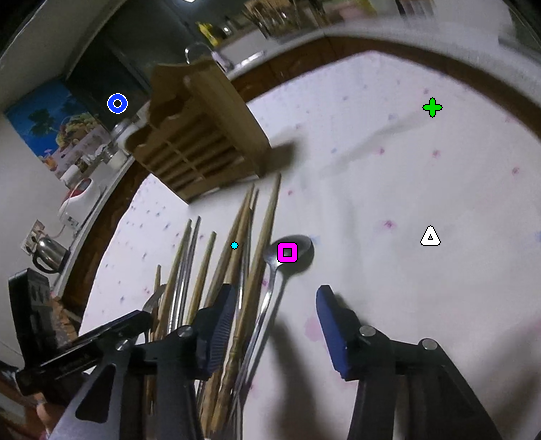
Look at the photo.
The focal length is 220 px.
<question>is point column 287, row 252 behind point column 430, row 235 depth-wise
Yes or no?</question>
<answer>yes</answer>
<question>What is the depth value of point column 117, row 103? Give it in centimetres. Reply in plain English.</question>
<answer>Along the camera's viewing axis, point column 117, row 103 is 161.9 centimeters out.</answer>
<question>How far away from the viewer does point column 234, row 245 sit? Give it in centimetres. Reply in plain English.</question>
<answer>The estimated depth of point column 234, row 245 from the camera is 19.9 centimeters.</answer>
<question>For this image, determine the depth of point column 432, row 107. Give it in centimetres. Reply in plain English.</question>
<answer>From the lens, point column 432, row 107 is about 16.1 centimeters away.</answer>
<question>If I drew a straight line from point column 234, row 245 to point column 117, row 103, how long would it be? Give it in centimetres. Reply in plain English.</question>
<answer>Taking depth into account, point column 234, row 245 and point column 117, row 103 are 242.8 centimeters apart.</answer>
